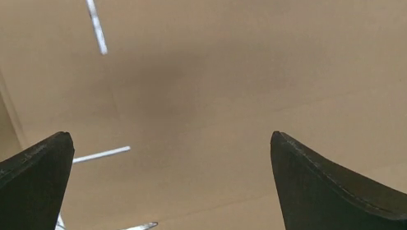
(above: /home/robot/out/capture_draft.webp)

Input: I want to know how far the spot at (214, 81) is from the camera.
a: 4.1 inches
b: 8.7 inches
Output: b
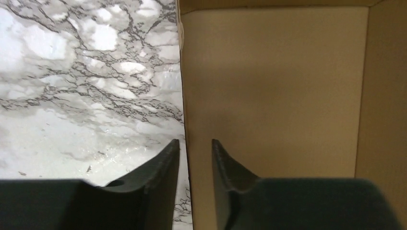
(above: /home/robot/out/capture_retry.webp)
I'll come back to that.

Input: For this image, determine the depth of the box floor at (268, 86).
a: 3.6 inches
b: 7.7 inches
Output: b
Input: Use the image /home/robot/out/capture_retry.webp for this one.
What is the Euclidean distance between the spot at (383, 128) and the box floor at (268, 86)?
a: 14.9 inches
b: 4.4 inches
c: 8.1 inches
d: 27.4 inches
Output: b
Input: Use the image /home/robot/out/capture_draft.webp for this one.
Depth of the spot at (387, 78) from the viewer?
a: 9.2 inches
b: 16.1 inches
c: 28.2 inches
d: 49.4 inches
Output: a
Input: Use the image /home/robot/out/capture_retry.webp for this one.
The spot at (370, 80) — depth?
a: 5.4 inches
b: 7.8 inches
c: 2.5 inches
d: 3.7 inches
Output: b
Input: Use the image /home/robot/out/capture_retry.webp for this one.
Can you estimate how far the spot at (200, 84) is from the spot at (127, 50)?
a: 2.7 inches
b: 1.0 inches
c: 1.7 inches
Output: a
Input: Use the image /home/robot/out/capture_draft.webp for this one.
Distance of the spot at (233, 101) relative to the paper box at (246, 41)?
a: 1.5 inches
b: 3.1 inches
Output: a
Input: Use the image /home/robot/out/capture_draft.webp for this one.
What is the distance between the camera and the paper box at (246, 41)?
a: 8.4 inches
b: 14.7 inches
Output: a
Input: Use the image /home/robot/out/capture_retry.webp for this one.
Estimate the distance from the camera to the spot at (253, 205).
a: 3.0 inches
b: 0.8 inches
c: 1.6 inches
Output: c
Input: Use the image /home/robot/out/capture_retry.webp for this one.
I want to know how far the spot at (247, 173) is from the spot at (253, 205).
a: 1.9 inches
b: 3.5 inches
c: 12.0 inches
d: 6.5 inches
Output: a
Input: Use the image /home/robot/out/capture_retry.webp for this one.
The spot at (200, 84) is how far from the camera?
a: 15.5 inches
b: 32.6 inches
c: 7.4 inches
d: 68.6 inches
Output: c
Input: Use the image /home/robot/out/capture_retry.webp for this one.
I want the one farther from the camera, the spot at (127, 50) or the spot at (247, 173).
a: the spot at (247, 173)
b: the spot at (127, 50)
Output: b
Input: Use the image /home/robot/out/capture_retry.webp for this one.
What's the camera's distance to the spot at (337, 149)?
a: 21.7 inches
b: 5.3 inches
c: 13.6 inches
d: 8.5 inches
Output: d
